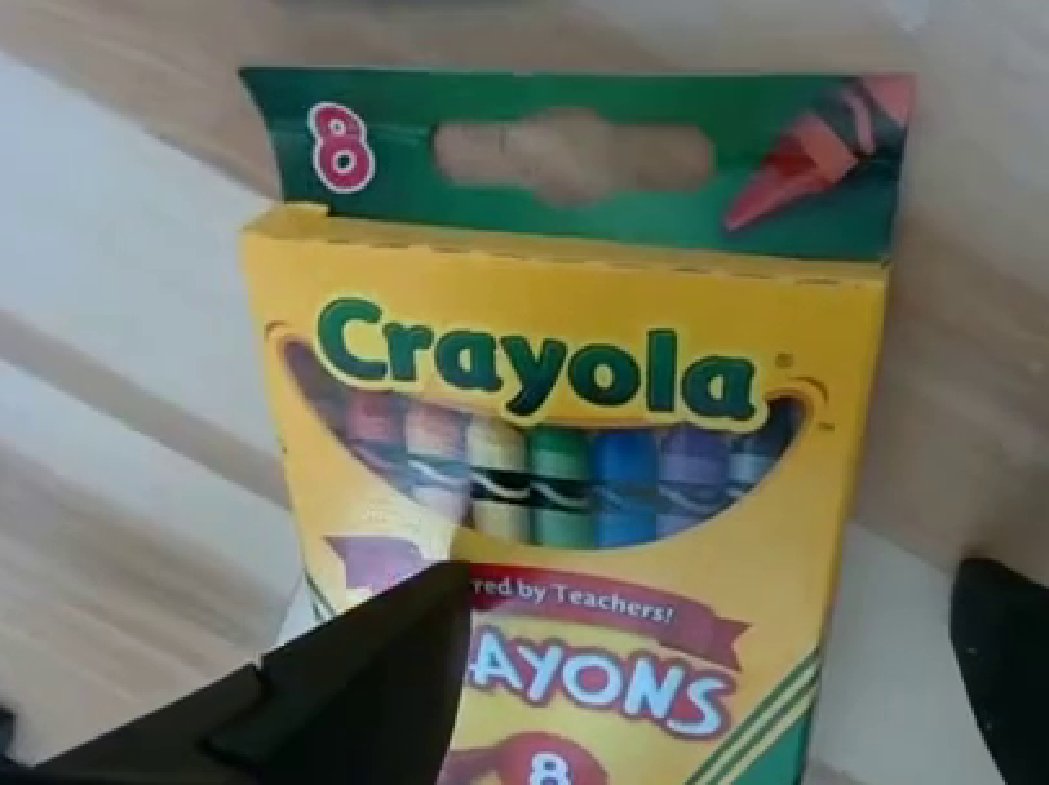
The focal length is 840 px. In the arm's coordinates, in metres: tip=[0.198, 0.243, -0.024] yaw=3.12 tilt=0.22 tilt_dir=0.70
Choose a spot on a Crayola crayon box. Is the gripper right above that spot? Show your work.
Crayola crayon box: at (582, 476)
Where the gripper would land: (719, 596)
Error right in the picture ≈ -0.014 m
Error up in the picture ≈ 0.025 m
Picture right, in the arm's axes = (cos(yaw), sin(yaw)) = (cos(3.12), sin(3.12)) = (-1.000, 0.022)
Picture up, in the arm's axes = (-sin(yaw), cos(yaw)) = (-0.022, -1.000)
Move = error right × picture right + error up × picture up = -0.014 × (-1.000, 0.022) + 0.025 × (-0.022, -1.000) = (0.013, -0.025) m
New position = tip + move = (0.198, 0.243) + (0.013, -0.025) = (0.211, 0.218) m
Length of the move = √(0.013² + (-0.025)²) = 0.028 m
Lined up (within 0.02 m)? 0.028 ≥ 0.02, so no
